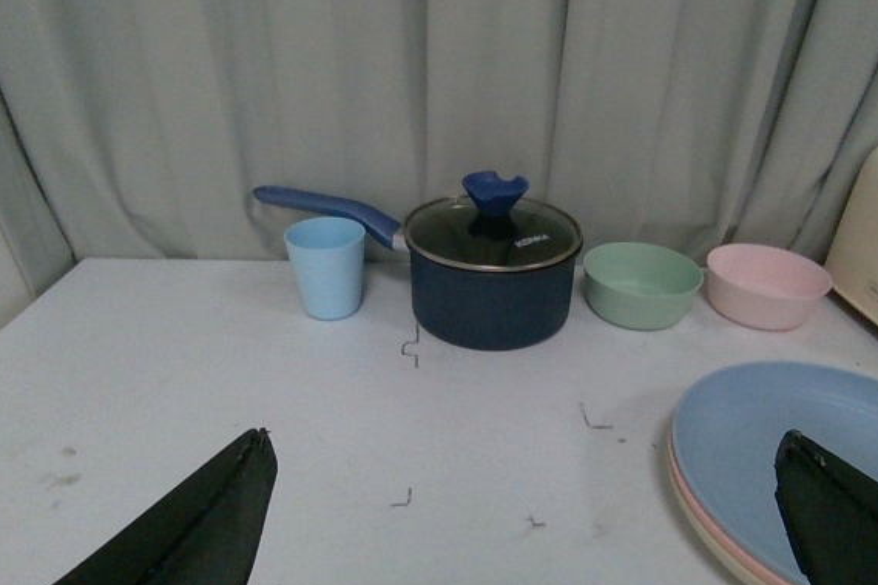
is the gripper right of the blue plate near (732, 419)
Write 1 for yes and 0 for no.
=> 0
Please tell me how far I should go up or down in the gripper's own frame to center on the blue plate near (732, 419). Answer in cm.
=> 24.1 down
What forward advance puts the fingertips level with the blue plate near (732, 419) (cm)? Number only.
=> 28.6
